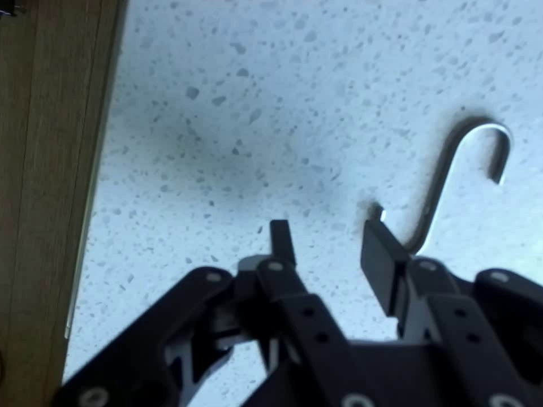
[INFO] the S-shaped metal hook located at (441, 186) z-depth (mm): 182
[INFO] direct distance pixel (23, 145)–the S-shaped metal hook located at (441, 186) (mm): 1162
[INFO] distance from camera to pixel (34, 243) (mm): 1192
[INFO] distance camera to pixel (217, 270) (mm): 120
